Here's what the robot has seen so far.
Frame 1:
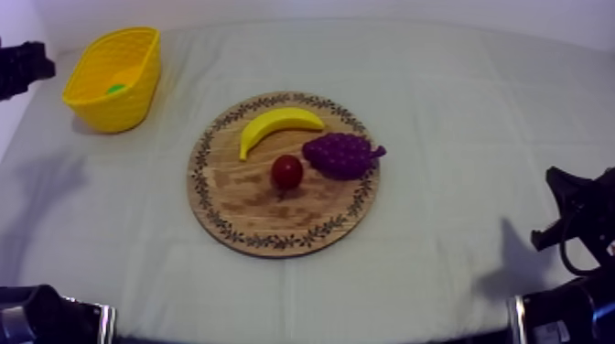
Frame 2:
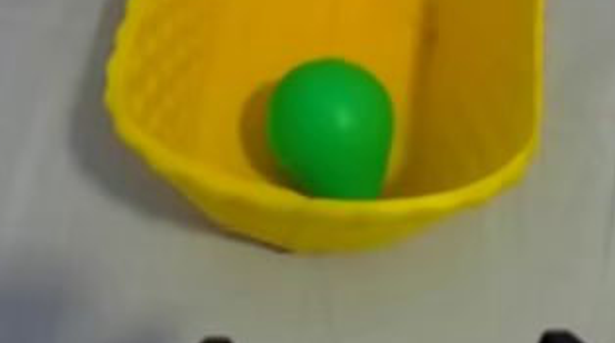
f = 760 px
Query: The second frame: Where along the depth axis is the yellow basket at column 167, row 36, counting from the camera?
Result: around 376 mm
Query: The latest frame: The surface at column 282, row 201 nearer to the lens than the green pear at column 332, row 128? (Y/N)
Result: Y
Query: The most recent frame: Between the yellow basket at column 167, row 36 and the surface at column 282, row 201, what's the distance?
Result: around 126 mm
